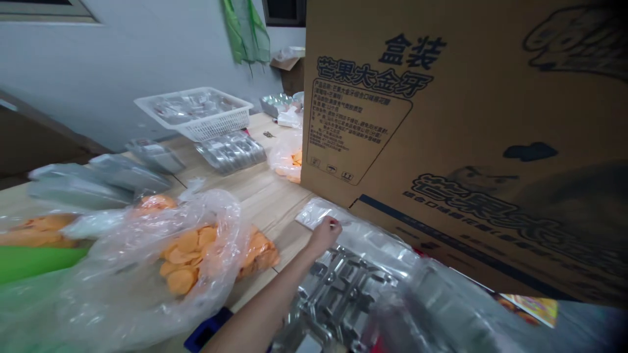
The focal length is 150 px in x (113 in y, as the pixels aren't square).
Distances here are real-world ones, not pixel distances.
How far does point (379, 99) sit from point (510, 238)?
1.341 feet

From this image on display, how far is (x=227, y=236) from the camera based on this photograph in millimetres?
361

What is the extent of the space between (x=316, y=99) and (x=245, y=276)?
1.923ft

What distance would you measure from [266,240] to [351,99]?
0.53 meters

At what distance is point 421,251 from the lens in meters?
0.47

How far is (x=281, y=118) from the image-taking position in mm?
932

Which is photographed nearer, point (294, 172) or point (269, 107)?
point (294, 172)

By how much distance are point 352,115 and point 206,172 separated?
67.4 cm

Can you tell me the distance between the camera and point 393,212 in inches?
16.60

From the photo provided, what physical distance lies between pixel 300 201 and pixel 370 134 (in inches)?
16.40

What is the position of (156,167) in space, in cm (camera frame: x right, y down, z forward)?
(-62.4, -4.0, 59.5)

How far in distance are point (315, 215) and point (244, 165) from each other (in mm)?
414

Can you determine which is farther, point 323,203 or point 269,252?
point 323,203

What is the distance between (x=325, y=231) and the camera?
1.120 ft

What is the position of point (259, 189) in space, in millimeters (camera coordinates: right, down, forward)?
(-237, 78, 628)

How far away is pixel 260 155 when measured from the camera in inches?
27.33

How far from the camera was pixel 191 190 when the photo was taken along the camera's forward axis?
0.60 m

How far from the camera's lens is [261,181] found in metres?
0.66

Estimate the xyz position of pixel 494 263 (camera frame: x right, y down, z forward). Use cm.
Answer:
(40.3, 26.8, 35.1)

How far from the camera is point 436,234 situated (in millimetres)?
387

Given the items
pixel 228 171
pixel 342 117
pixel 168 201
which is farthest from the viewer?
pixel 228 171

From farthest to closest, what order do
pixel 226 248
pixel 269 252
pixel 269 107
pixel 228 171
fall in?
1. pixel 269 107
2. pixel 228 171
3. pixel 269 252
4. pixel 226 248

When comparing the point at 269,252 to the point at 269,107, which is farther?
the point at 269,107
